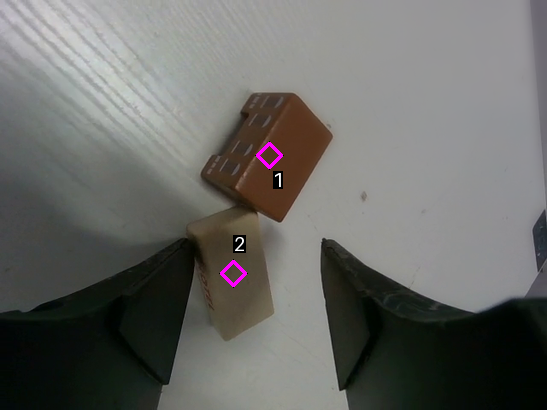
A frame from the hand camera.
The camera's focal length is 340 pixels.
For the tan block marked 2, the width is 0.031 m.
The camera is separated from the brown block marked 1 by 0.128 m.
